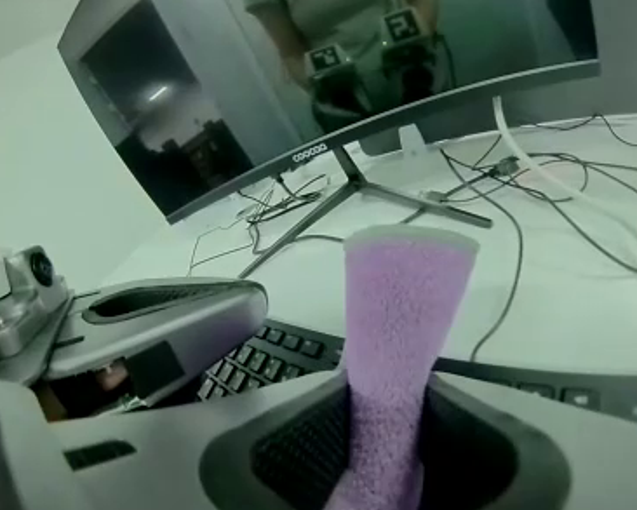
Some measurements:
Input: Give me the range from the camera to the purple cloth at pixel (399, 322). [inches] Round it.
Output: ~4 inches
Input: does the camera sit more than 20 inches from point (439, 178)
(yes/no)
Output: no
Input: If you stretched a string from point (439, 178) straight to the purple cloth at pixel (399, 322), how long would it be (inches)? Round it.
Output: ~11 inches
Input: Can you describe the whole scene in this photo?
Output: A gripper holds a fuzzy purple piece of fabric upright above a white desk, with a dark keyboard behind it. A curved monitor on a splayed stand shows reflections of a person holding devices with square markers, and loose cables lie across the desk. Part of another grey device is visible at the left.
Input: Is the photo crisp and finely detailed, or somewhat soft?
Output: It is somewhat soft, with fine detail smeared in places.
